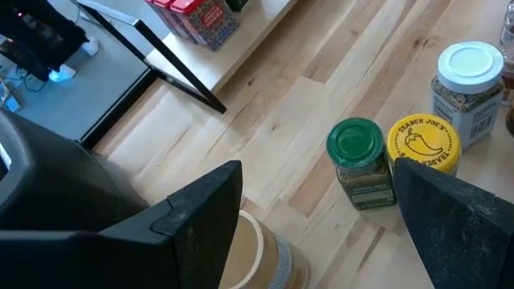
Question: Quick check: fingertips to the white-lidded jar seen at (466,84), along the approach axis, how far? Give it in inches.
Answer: 5.2

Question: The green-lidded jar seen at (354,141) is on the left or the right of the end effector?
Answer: right

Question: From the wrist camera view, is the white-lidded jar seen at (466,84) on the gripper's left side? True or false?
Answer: False

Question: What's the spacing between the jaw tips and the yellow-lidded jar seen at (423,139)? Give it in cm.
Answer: 14.1

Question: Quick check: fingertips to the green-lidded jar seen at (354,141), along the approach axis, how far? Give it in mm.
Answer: 123

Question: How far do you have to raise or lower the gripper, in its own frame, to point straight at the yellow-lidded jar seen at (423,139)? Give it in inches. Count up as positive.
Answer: -1.3

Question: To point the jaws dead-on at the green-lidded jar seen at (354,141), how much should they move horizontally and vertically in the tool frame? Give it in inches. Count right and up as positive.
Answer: (1.7, -1.7)

